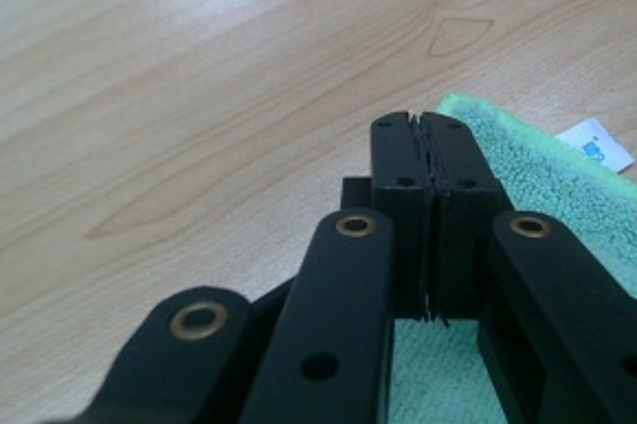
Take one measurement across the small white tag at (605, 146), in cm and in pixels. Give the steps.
True size: about 2.2 cm
Edge pixels: (574, 127), (632, 163)
Size in pixels = sqrt((632 - 574)^2 + (163 - 127)^2) = 68 px
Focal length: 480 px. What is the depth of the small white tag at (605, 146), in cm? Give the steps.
Distance = focal length * true size / size in pixels = 480 * 2.2 / 68 = 15.5 cm
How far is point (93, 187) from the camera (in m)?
0.15
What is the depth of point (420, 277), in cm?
8.7
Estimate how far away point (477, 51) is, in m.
0.18
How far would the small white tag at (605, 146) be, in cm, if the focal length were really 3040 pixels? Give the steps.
Distance = focal length * true size / size in pixels = 3040 * 2.2 / 68 = 98.4 cm
